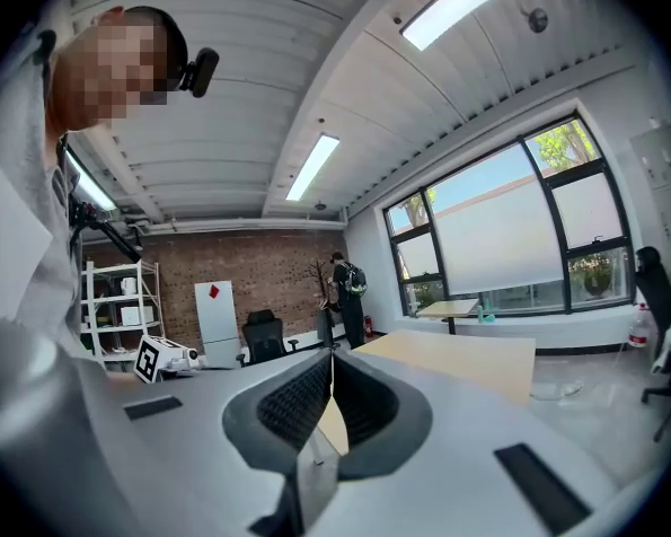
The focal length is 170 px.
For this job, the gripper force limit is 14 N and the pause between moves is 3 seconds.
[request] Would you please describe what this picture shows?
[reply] A gripper is seen up close in a bright office-like room with tables, chairs, shelves, a brick wall and large windows, with one person nearby and another standing in the background.
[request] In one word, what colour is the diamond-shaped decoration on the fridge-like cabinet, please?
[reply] Red
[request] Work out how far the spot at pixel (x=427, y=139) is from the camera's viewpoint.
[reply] It's about 1.78 metres away.
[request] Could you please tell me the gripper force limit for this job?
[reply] 14 N
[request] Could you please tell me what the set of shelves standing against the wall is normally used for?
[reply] It is normally used for storing or displaying items.
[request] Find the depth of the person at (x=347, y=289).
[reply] It's roughly 2.57 metres from the lens.
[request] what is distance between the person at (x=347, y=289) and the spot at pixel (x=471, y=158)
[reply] Straight line: 2.63 metres.
